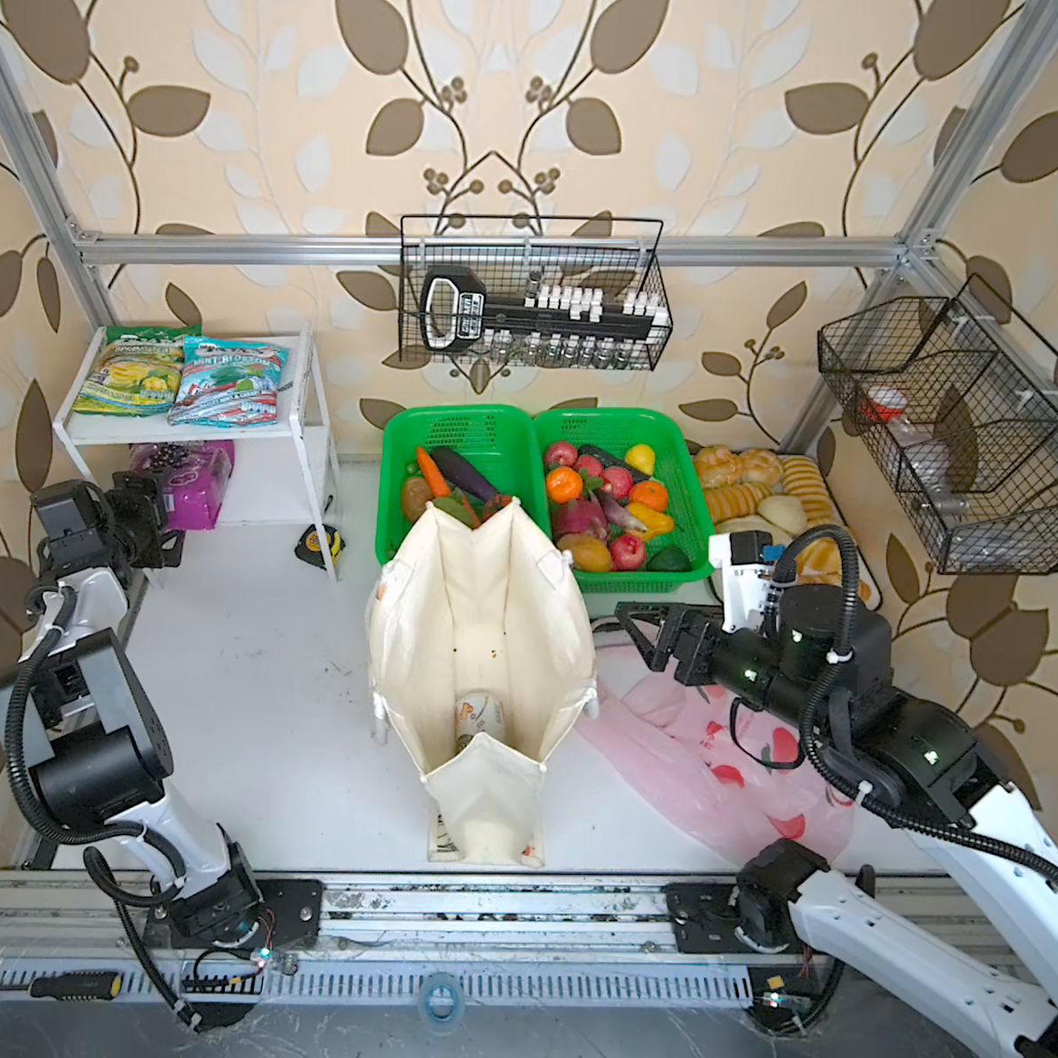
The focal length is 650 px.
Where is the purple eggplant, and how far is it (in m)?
(455, 465), 1.160 m
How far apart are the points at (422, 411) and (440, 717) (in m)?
0.56
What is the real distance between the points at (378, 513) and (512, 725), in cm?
37.8
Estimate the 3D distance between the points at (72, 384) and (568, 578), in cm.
66.1
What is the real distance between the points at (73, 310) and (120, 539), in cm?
43.4
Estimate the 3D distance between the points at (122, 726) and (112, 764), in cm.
2.8
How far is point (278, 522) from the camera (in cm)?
93.4
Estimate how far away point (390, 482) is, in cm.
107.3
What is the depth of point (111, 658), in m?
0.49
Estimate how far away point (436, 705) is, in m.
0.88
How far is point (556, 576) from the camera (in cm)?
73.1
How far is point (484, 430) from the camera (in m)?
1.20
